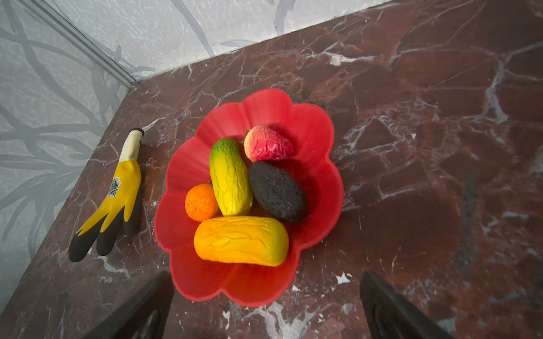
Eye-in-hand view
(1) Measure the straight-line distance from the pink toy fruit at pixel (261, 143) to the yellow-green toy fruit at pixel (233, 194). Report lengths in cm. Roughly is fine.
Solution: 7 centimeters
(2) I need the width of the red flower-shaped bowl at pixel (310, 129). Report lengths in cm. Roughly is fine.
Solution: 25 centimeters
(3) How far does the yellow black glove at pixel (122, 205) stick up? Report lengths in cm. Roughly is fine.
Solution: 6 centimeters
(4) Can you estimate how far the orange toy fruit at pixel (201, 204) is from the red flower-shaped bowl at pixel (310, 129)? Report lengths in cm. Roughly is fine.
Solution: 17 centimeters
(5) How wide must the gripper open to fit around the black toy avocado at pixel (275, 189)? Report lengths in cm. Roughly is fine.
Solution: 4 centimeters
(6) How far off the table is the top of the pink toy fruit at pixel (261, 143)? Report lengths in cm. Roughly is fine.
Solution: 5 centimeters
